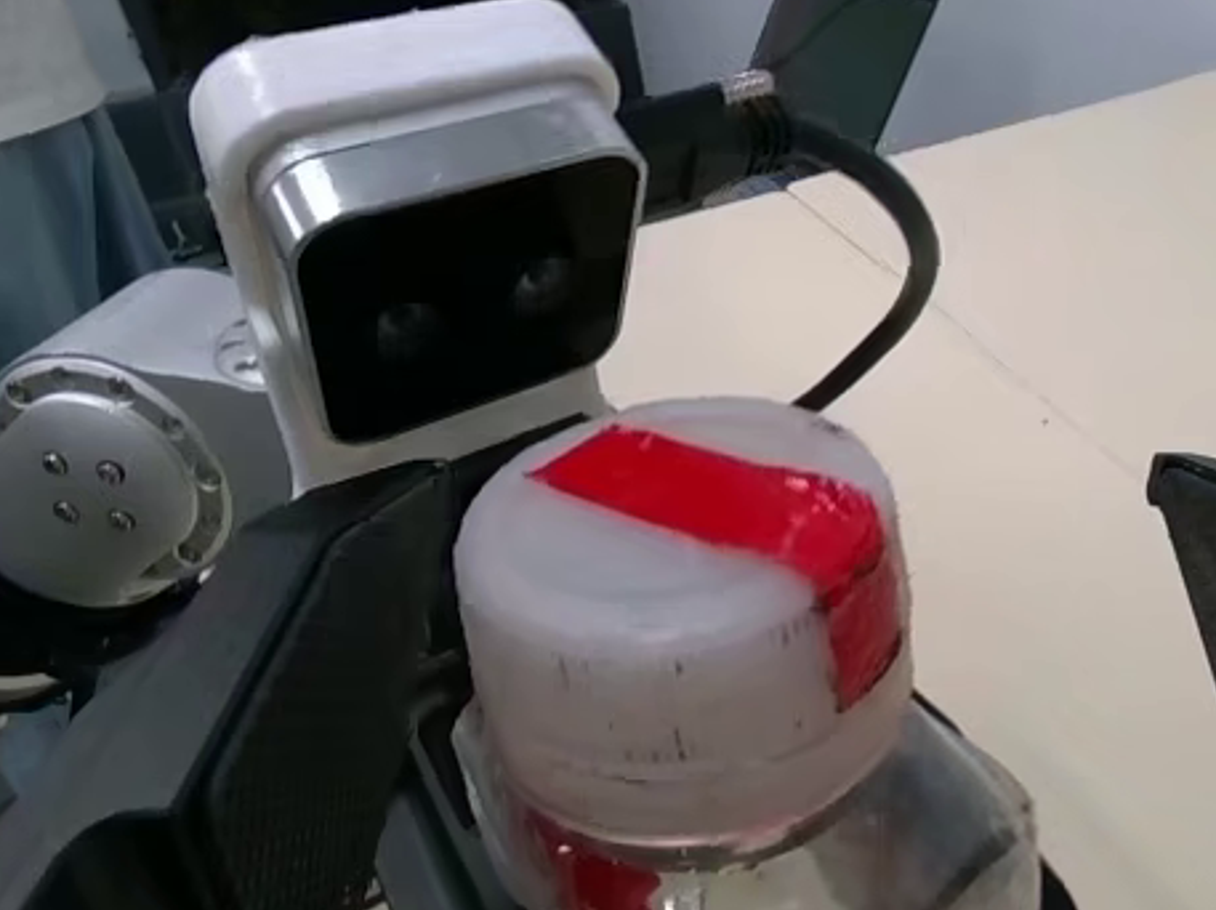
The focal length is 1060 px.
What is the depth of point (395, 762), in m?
0.081
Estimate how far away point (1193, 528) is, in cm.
9.6
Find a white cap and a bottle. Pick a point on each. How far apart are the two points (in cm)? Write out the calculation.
White cap: pixel (685, 568), depth ≈ 7.5 cm
Bottle: pixel (743, 839), depth ≈ 7.7 cm
Gap across the image ≈ 2.1 cm
Depth gap = 7.7 - 7.5 = 0.2 cm
Distance = sqrt(gap across the image^2 + depth gap^2) = sqrt(2.1^2 + 0.2^2) = 2.1 cm
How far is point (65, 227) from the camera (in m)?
0.782
